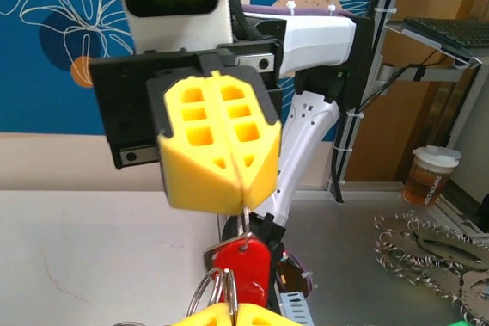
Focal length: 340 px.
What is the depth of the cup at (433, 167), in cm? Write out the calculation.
Actual size ≈ 14.3 cm
Endpoints: (423, 206), (439, 147)
Size in pixels = √((439 - 423)² + (206 - 147)²) = 61 px
Distance = focal length · actual size / size in pixels = 340 · 14.3 / 61 = 79.7 cm
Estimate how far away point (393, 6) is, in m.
0.616
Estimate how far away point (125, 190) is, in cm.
81.6
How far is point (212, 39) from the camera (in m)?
0.179
